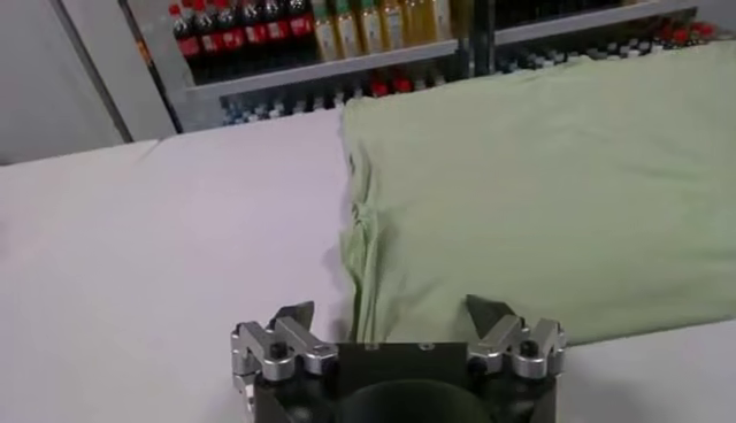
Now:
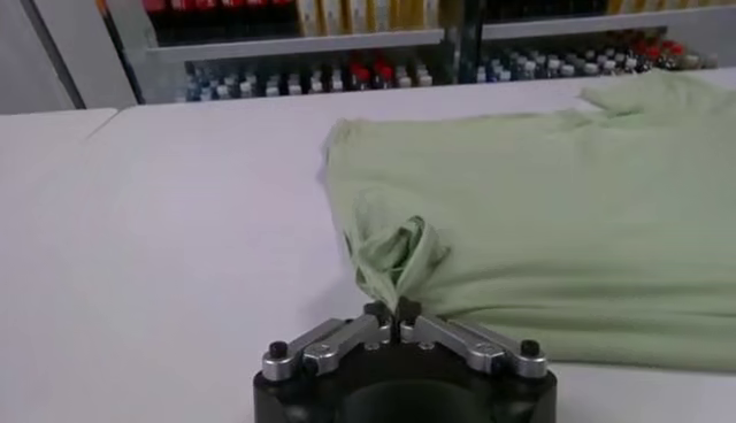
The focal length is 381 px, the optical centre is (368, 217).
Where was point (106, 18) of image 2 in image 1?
[150, 67]
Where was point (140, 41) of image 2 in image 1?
[180, 83]
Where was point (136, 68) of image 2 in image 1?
[176, 107]
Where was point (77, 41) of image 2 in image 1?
[128, 90]
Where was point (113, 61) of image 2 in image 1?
[158, 104]
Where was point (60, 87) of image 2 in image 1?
[114, 132]
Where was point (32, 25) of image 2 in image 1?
[92, 81]
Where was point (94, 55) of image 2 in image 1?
[142, 100]
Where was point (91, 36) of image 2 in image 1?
[139, 84]
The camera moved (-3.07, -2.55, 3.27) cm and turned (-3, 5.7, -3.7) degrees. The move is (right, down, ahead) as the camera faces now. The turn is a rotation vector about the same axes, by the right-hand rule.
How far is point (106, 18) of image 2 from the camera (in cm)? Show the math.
Match in image 1: (150, 67)
Lens distortion: small
Without the rotation = (150, 67) rotated by (3, -5.7, 3.7) degrees = (102, 16)
Parallax in x = 102 - 106 = -4 px, too small to triangulate
Depth ≈ 97.2 cm
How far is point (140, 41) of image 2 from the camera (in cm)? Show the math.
Match in image 1: (180, 83)
Lens distortion: small
Without the rotation = (180, 83) rotated by (3, -5.7, 3.7) degrees = (136, 38)
Parallax in x = 136 - 140 = -4 px, too small to triangulate
Depth ≈ 107.0 cm
